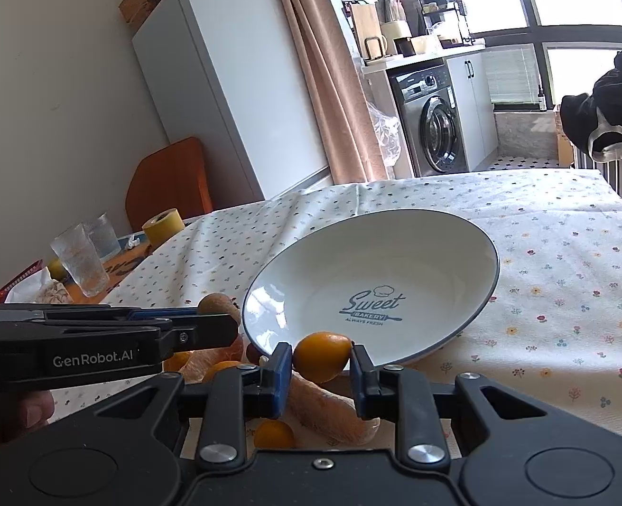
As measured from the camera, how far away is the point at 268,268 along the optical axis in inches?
12.85

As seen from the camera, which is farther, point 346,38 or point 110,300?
point 346,38

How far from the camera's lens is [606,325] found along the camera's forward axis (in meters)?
0.177

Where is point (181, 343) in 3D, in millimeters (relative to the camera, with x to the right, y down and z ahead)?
(-54, 37, 137)

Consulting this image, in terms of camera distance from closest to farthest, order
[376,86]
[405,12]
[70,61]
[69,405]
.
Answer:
1. [69,405]
2. [70,61]
3. [376,86]
4. [405,12]

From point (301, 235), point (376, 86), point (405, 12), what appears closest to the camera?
point (301, 235)

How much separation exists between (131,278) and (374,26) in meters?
1.637

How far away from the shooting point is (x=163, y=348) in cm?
12.2

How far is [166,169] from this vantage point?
124.3cm

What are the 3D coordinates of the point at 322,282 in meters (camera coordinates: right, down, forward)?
(0.011, 0.028, 0.330)

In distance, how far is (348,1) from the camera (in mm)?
1378

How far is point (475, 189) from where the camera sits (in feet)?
1.384

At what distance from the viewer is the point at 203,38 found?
35.70 inches

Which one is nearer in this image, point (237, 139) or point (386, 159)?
point (237, 139)

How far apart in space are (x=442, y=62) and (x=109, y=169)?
182.8cm

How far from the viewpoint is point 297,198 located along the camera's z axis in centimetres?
59.9

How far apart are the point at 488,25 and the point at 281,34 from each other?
1.949m

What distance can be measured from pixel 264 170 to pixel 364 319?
942 millimetres

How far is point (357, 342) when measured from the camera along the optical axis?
252 mm

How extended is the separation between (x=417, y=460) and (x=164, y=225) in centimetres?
65.1

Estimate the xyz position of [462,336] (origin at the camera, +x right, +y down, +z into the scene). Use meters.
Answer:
(0.105, 0.057, 0.226)

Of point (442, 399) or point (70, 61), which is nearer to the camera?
point (442, 399)

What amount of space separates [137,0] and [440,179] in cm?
133.8
